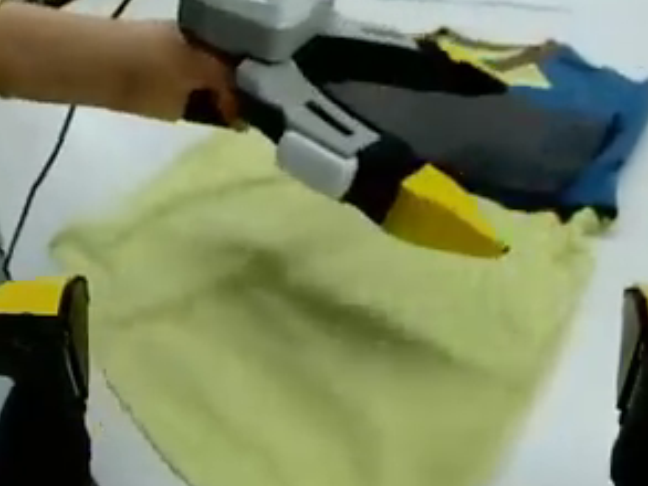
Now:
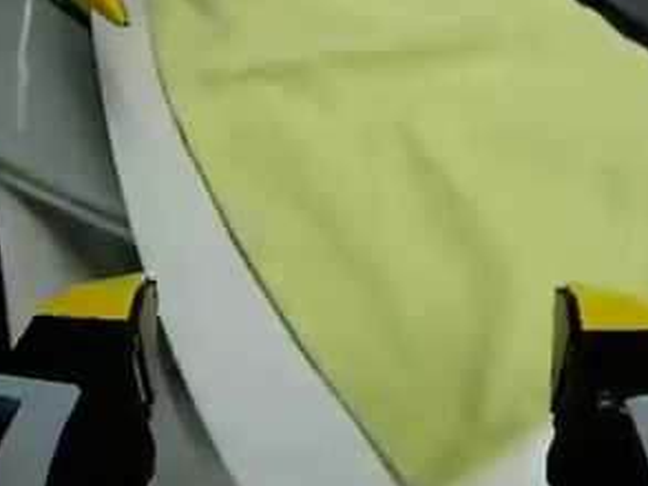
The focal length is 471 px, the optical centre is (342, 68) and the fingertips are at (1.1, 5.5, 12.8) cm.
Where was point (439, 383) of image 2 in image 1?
out of view
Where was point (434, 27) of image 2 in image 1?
[288, 239]
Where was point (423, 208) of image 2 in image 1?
[302, 402]
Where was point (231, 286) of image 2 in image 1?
out of view
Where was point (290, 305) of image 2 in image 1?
out of view
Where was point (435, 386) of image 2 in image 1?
out of view
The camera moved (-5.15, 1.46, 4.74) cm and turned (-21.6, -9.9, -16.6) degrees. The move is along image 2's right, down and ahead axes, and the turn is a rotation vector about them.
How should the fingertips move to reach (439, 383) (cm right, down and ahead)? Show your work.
Same point in image 1: out of view, so can't triangulate
Depth ≈ 13.5 cm
Right of the camera ≈ 3.4 cm
Down from the camera ≈ 11.0 cm
From the fingertips = (right, down, depth) − fingertips = (3.4, 11.0, 13.5) − (1.1, 5.5, 12.8) = (2.3, 5.5, 0.7) cm
If I closed now, would that point be between the fingertips? no
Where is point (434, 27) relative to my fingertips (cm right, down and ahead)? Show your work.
Same point in image 1: (288, 239)
Lens distortion: too large to triangulate
Depth ≈ 26.3 cm
Right of the camera = (x − centre x) × depth / focal length = (434 − 342) × 26.3 / 471 = 5.1 cm
Down from the camera = (y − centre y) × depth / focal length = (27 − 68) × 26.3 / 471 = -2.3 cm
From the fingertips = (right, down, depth) − fingertips = (5.1, -2.3, 26.3) − (1.1, 5.5, 12.8) = (4.0, -7.8, 13.5) cm
If I closed now, would that point be between the fingertips? no
